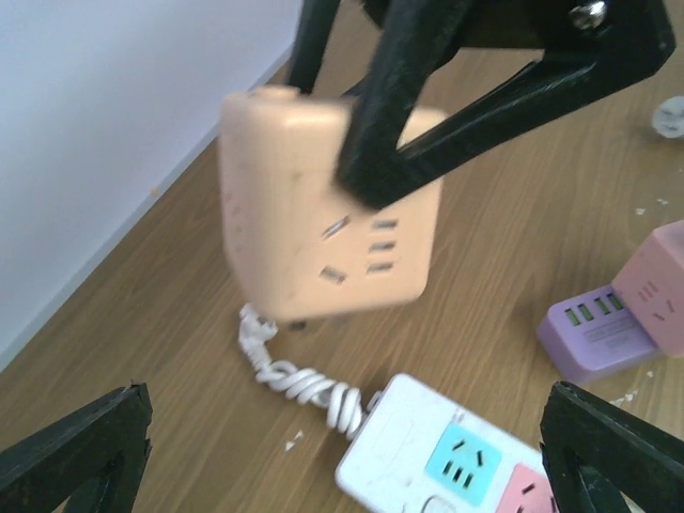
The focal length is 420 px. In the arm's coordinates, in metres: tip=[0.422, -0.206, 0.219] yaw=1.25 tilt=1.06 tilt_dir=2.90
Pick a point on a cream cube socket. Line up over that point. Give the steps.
Cream cube socket: pixel (312, 255)
Where the gripper would land: (392, 495)
Gap right in the picture ~ -0.006 m
Gap up in the picture ~ 0.038 m
Picture right, in the arm's axes = (cos(yaw), sin(yaw)) = (cos(1.25), sin(1.25)) = (0.315, 0.949)
Picture up, in the arm's axes = (-sin(yaw), cos(yaw)) = (-0.949, 0.315)
Move = gap right * picture right + gap up * picture up = -0.006 * (0.315, 0.949) + 0.038 * (-0.949, 0.315) = (-0.038, 0.006) m
New position = tip + move = (0.422, -0.206) + (-0.038, 0.006) = (0.384, -0.200) m
Distance to move = sqrt((-0.038)**2 + 0.006**2) = 0.038 m
Lined up to begin with (within 0.02 m)? 0.038 >= 0.02, so no
